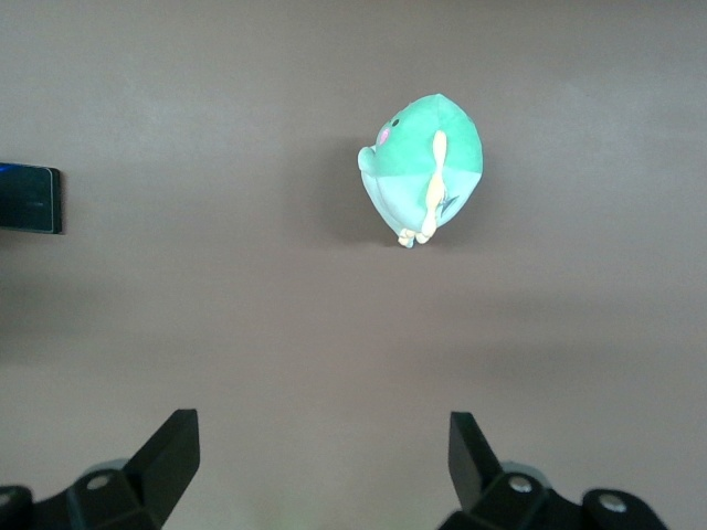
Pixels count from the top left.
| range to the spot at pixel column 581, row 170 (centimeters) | 55.6 |
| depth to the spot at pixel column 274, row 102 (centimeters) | 53.9 |
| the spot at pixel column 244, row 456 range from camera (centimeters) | 62.5 |
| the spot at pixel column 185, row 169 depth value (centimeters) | 55.3 |
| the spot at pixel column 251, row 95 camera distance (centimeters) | 53.7 |
